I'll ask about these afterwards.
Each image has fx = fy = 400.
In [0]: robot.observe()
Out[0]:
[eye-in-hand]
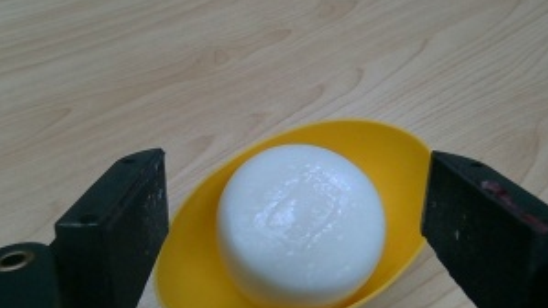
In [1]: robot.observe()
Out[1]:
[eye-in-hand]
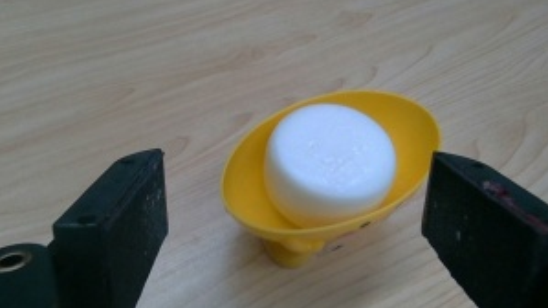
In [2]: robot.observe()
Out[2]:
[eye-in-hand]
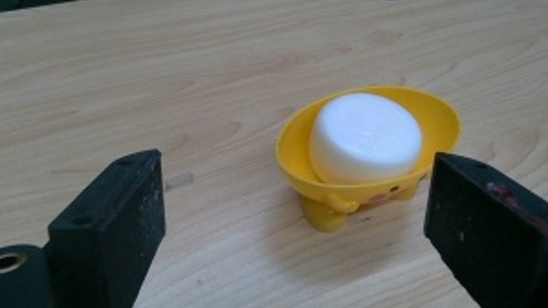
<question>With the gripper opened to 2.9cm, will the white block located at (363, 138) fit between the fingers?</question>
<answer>No.</answer>
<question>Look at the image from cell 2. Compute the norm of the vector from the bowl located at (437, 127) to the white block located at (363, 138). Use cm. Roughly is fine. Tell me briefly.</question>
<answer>It comes to 7cm.</answer>
